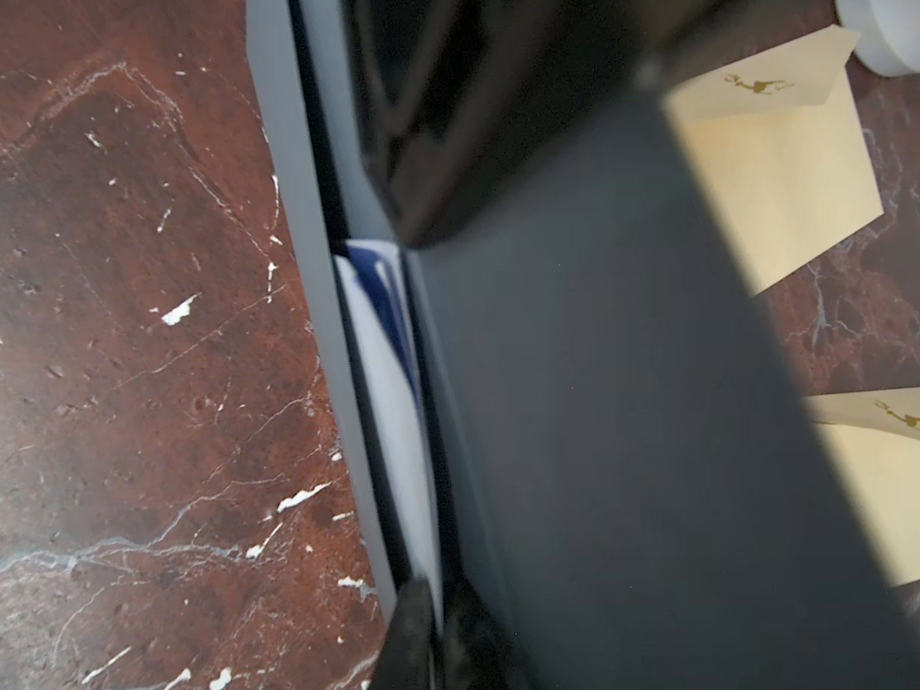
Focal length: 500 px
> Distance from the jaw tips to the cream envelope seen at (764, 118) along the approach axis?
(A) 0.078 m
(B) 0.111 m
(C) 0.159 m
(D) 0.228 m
(D)
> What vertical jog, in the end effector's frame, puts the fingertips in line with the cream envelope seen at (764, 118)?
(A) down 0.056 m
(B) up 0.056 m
(B)
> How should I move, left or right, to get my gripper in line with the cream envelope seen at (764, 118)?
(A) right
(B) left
(A)
